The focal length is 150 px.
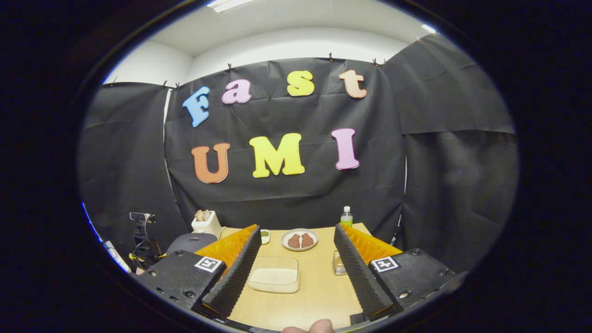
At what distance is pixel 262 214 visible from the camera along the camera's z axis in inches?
39.85

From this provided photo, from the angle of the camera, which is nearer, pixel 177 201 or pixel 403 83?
pixel 403 83

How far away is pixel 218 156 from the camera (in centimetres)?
95.0

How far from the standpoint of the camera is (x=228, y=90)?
883mm

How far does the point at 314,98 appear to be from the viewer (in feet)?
3.054

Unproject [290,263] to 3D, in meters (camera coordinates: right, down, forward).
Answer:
(-0.028, 0.490, 0.557)

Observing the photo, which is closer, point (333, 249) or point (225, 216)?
point (333, 249)

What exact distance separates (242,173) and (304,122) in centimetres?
58.0

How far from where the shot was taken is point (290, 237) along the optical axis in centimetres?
78.2

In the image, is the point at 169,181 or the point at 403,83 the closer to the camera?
the point at 403,83

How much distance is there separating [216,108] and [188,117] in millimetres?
251

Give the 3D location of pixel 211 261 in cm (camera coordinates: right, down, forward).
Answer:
(-5.1, 6.3, 6.1)

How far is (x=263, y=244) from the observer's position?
729 millimetres

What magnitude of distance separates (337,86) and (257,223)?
1.302 metres

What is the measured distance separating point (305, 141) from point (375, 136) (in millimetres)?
502

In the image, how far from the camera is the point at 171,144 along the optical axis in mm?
859

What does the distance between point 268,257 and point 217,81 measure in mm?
1401

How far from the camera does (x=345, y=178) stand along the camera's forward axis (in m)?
0.977

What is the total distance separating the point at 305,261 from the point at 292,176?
610 millimetres

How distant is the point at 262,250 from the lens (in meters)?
0.669

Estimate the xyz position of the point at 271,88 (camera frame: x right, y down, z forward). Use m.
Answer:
(-0.176, -0.658, 0.905)
